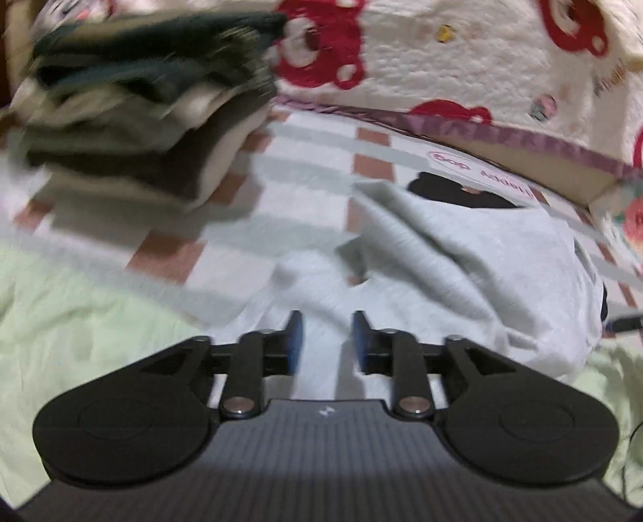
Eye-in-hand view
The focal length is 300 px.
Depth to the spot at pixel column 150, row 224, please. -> 277 mm.
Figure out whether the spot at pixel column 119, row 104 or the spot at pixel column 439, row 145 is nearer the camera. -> That's the spot at pixel column 119, row 104.
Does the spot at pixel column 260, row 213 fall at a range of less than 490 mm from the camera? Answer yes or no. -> Yes.
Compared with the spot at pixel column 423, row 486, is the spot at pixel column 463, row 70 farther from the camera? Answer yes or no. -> Yes.
